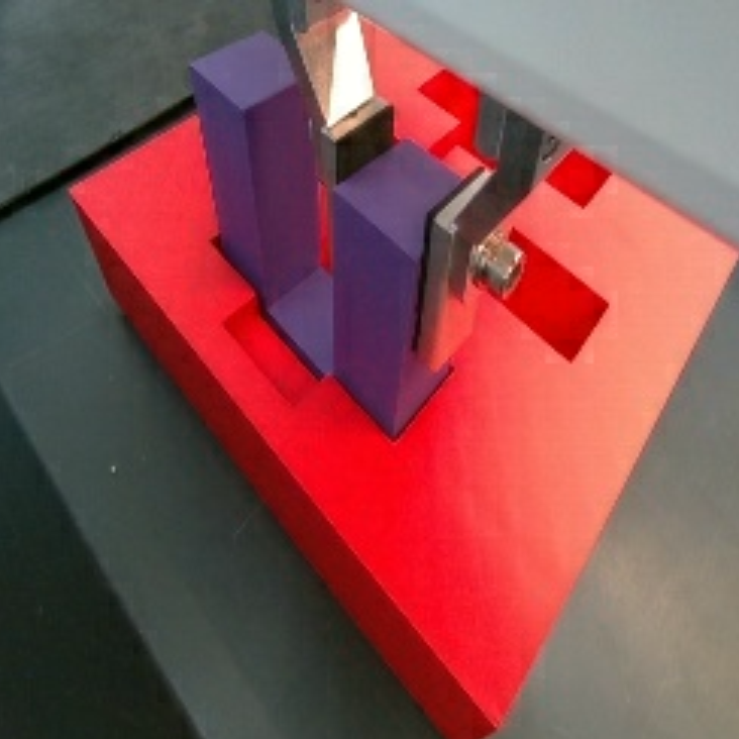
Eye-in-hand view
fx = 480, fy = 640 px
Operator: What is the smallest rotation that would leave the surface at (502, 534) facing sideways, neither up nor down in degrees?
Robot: 90
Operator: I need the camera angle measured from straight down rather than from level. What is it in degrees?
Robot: 39
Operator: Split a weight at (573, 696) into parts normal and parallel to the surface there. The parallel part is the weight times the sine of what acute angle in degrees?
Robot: 0
